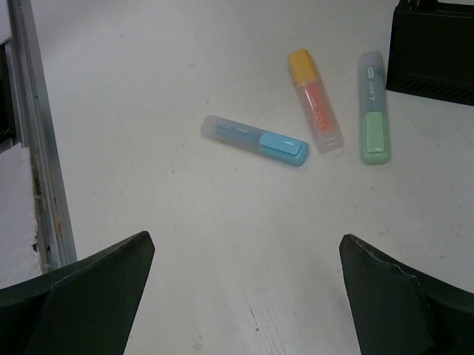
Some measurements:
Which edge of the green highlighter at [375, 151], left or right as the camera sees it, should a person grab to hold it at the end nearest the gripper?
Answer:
left
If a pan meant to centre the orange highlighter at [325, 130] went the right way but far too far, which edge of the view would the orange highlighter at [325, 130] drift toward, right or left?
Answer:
left
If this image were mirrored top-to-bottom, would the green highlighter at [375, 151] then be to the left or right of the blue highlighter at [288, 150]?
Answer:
right
